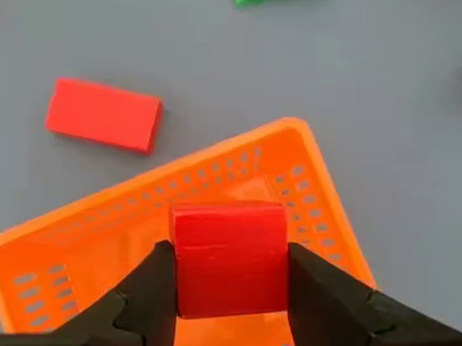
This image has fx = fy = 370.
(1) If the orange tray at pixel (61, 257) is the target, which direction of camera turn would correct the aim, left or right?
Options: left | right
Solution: left
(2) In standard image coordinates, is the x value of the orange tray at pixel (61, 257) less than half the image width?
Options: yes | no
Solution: yes
